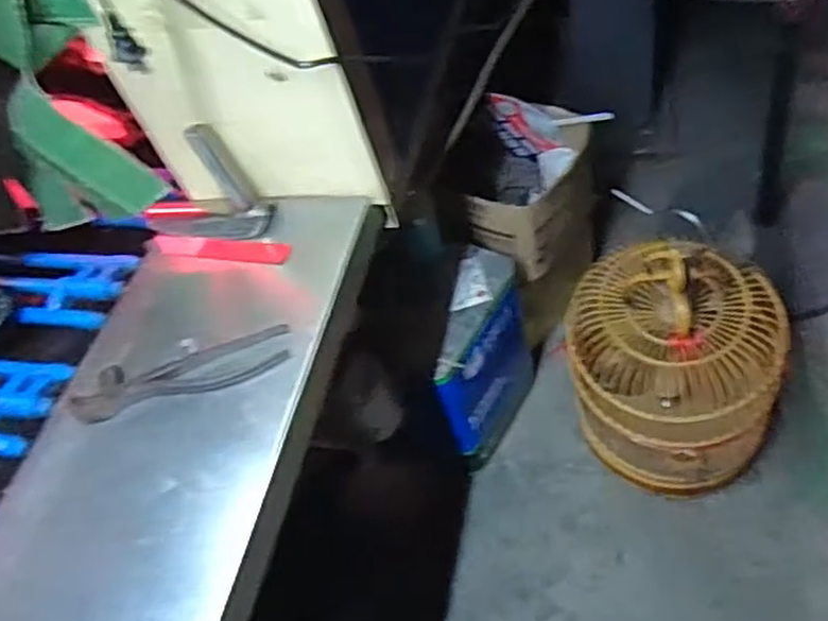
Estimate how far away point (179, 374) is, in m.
0.663
